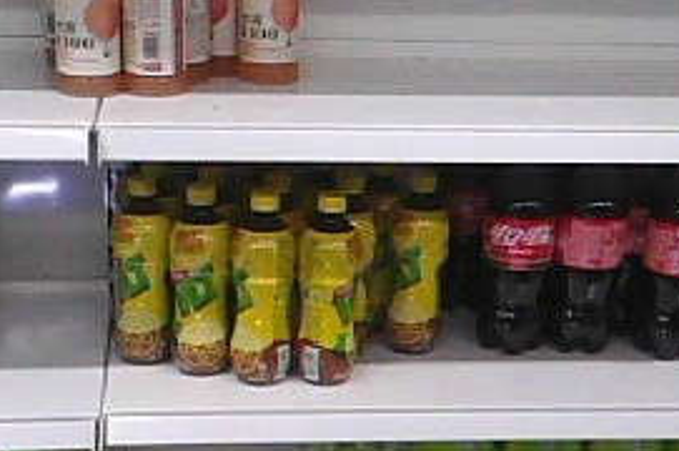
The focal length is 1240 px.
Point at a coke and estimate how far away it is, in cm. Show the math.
Pixel: (522, 226)
Opposite edges: (482, 254), (549, 264)
Size in pixels = √((549 − 482)² + (264 − 254)²) = 68 px
Physical size ≈ 7.4 cm
Depth = focal length × physical size ÷ size in pixels = 1240 × 7.4 ÷ 68 = 134.9 cm
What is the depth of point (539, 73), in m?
1.396
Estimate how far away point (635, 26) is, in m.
1.480
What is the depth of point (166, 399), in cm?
127.8
